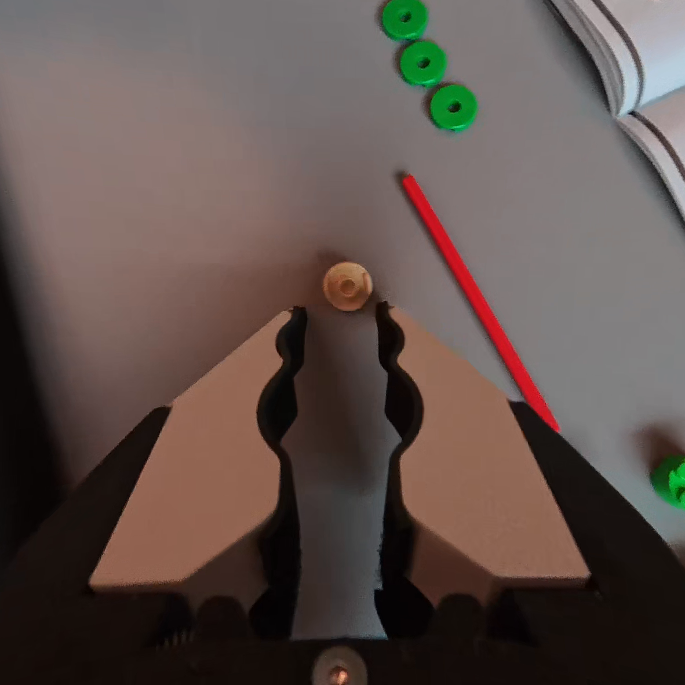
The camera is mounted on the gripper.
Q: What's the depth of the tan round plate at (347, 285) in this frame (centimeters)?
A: 15.5
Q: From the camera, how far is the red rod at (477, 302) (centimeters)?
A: 15.0
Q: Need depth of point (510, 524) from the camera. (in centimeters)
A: 7.0
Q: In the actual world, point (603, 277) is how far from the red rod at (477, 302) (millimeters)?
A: 42
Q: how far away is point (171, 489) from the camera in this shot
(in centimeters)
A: 7.7
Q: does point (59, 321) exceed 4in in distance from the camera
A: Yes
